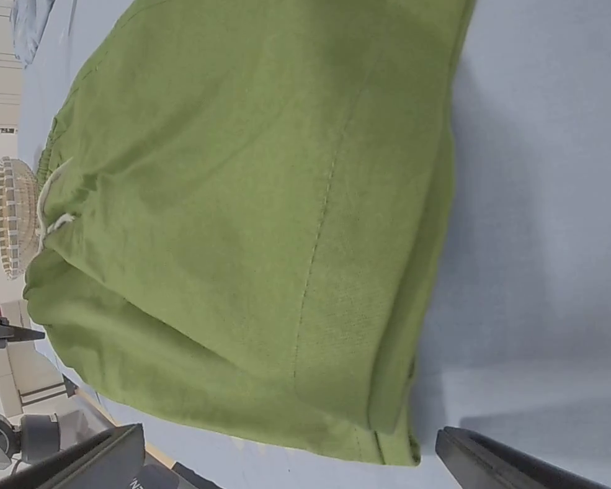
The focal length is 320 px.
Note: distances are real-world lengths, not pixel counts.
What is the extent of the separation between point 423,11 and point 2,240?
36.38 inches

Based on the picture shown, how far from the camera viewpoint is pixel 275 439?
0.110 meters

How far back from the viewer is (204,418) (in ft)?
0.449

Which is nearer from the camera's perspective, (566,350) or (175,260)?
(566,350)

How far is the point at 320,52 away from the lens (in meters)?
0.084

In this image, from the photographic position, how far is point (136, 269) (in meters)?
0.154

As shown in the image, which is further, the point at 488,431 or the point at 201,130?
the point at 201,130

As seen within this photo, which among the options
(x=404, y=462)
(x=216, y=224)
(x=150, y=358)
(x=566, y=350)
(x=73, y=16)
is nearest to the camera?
(x=566, y=350)

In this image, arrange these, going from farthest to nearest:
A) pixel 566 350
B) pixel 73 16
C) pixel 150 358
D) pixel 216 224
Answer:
pixel 73 16, pixel 150 358, pixel 216 224, pixel 566 350

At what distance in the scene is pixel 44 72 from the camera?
524mm

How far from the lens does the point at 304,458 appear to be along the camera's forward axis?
11.3 cm

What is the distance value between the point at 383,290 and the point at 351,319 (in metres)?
0.011

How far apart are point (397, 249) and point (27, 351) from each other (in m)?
3.524

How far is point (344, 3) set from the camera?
87 millimetres

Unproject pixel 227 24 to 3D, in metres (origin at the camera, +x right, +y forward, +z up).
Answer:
(-0.032, 0.123, 0.096)

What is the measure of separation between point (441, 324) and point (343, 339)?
0.092 ft

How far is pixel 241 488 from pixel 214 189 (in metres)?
0.152

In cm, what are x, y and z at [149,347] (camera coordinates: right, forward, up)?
(-8.8, 16.1, -5.7)

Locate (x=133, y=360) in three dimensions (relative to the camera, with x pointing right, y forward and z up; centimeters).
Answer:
(-11.5, 18.7, -7.6)

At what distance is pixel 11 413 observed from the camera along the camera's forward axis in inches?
74.82

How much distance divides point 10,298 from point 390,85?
3.429 metres

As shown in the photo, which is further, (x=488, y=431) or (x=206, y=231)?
(x=206, y=231)

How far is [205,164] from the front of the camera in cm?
12.5
